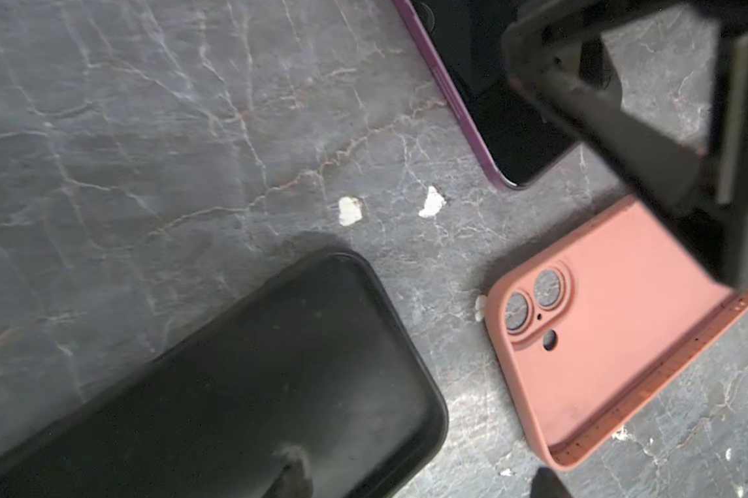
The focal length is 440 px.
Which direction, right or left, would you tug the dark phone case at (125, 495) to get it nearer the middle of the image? Right
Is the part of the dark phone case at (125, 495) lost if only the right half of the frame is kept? Yes
